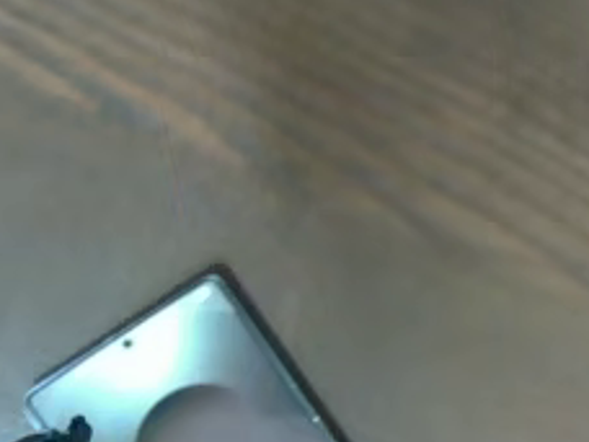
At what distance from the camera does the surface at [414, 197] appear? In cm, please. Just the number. 35.0
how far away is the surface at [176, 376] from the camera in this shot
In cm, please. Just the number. 32.4
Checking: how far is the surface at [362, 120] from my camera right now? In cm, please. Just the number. 35.2
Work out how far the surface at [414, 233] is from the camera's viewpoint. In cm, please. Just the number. 34.9
